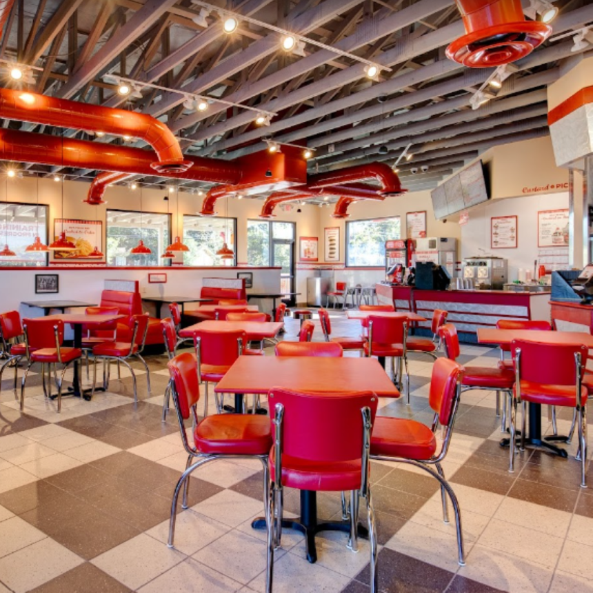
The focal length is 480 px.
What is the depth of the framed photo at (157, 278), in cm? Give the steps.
Edges: (147, 278), (167, 278)
Real size ≈ 36.5 cm
Size in pixels = 167 − 147 = 20 px
Depth = focal length × real size ÷ size in pixels = 480 × 36.5 ÷ 20 = 876.0 cm
